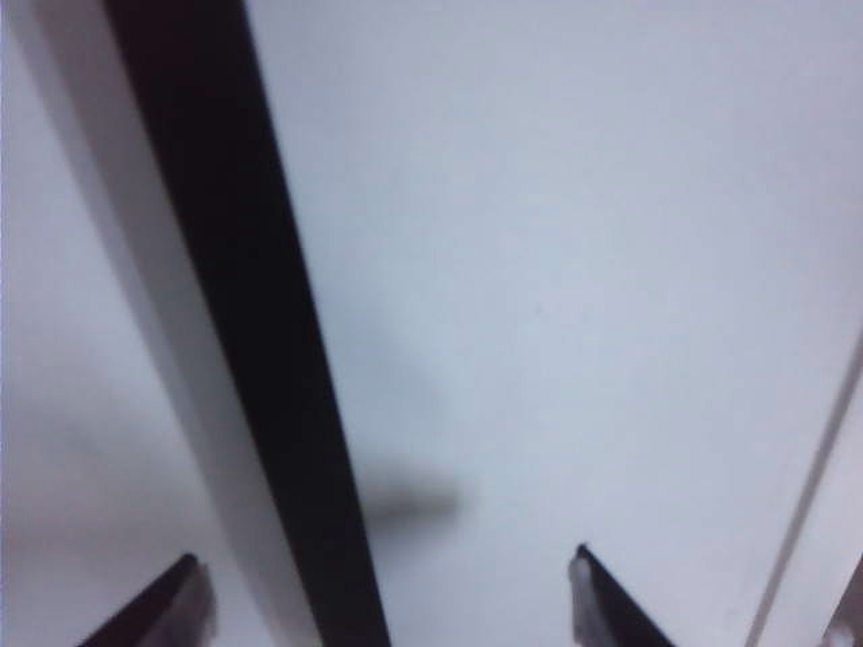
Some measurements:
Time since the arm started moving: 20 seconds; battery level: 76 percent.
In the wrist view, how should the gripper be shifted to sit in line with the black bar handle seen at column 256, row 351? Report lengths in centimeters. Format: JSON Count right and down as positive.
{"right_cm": -2.0, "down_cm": -2.9}
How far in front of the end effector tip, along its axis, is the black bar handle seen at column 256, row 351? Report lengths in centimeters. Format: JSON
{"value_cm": 1.8}
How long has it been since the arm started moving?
20 seconds
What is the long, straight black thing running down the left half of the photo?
A black bar, probably a handle
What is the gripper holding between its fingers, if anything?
Nothing, it looks empty
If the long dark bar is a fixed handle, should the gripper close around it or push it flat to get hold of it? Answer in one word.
Close
